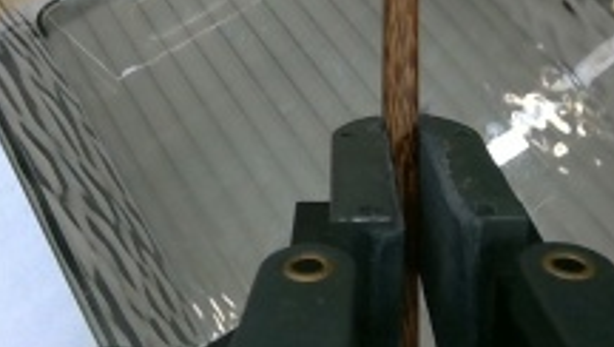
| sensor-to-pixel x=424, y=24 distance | 8.8 in. |
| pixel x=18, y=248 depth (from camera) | 8.8 in. |
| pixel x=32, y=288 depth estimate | 8.6 in. |
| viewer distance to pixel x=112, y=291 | 5.4 in. |
